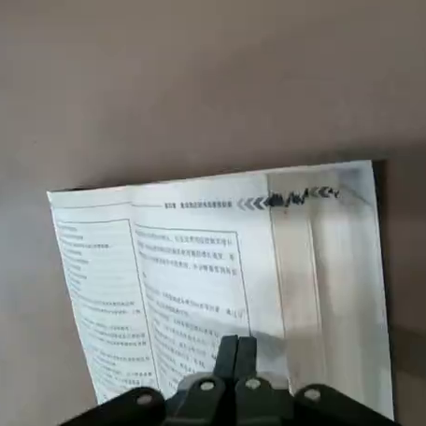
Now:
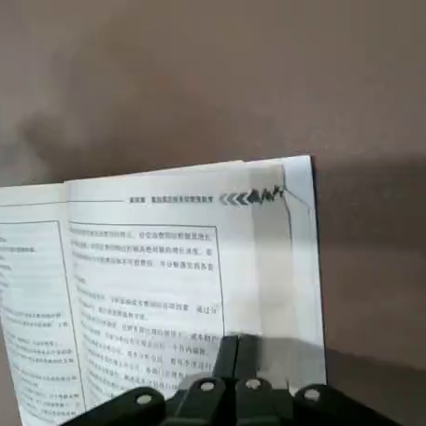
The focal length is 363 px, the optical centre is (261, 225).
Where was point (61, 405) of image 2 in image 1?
[137, 382]
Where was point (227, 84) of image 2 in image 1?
[291, 95]
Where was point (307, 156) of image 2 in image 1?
[371, 161]
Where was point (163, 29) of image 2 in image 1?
[226, 44]
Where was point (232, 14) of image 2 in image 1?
[295, 32]
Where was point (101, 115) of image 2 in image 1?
[164, 122]
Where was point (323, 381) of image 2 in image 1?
[386, 359]
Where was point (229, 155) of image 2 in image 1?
[294, 159]
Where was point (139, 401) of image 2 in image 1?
on the gripper
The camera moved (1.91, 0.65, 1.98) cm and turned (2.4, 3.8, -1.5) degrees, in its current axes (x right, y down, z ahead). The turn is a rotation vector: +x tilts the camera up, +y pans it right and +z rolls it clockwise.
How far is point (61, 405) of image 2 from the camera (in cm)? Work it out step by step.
Same point in image 1: (137, 382)
Lens distortion: small
Without the rotation = (137, 382) rotated by (-2.4, -3.8, 1.5) degrees = (102, 401)
Shift in x = 102 - 61 = 41 px
Pixels from centre = 102 - 261 = -159 px
Depth = (focal length × move right - pixels from centre × move ahead) / shift = (363 × 1.91 - (-159) × 1.98) / 41 = (693.33 - (-314.82)) / 41 = 1008.15 / 41 = 24.6 cm
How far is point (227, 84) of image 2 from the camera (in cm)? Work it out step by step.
Same point in image 1: (291, 95)
Lens distortion: small
Without the rotation = (291, 95) rotated by (-2.4, -3.8, 1.5) degrees = (270, 113)
Shift in x = 270 - 227 = 43 px
Pixels from centre = 270 - 261 = 9 px
Depth = (focal length × move right - pixels from centre × move ahead) / shift = (363 × 1.91 - 9 × 1.98) / 43 = (693.33 - 17.82) / 43 = 675.51 / 43 = 15.7 cm
